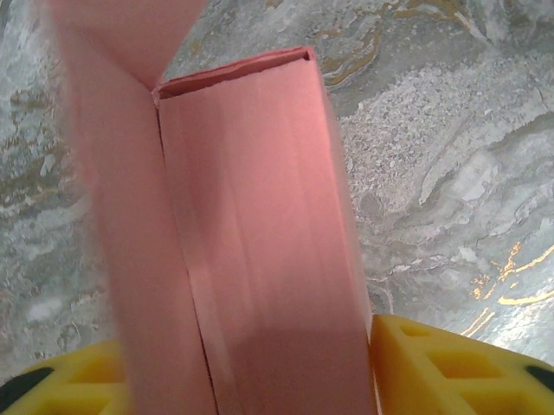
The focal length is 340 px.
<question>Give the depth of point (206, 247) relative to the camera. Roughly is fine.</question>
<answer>It's about 3 inches away.</answer>
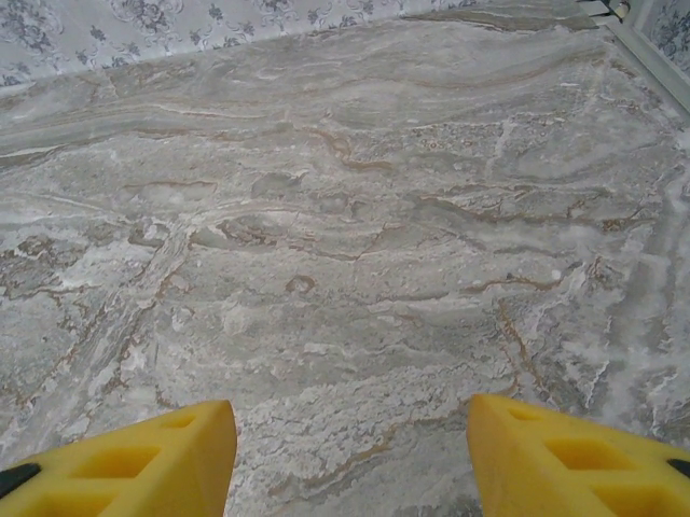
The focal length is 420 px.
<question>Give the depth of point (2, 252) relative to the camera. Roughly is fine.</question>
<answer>It's about 10 inches away.</answer>
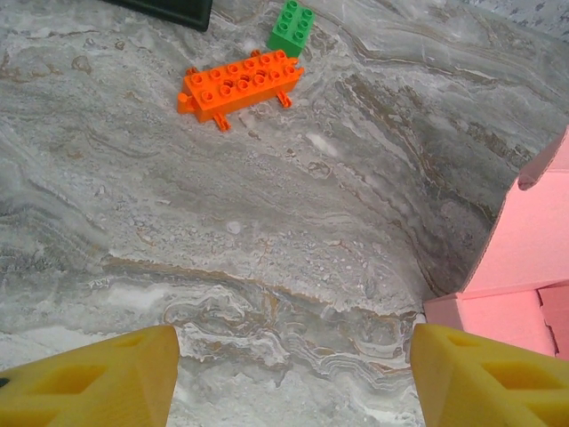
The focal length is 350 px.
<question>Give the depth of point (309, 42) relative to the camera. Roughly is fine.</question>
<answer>It's about 14 inches away.</answer>
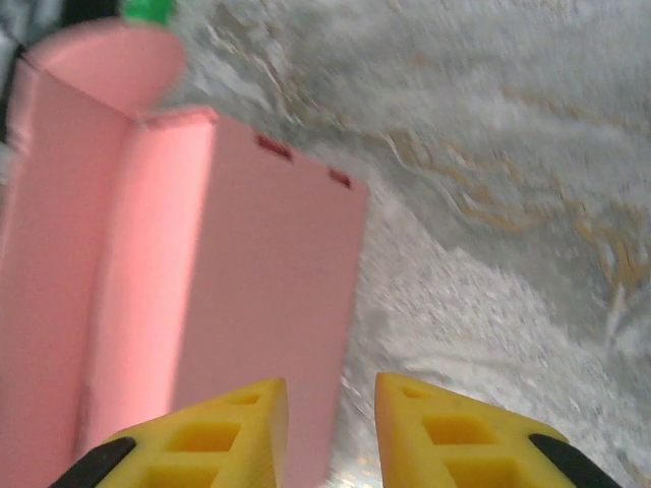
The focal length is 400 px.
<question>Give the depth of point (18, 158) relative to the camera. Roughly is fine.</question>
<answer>It's about 4 inches away.</answer>
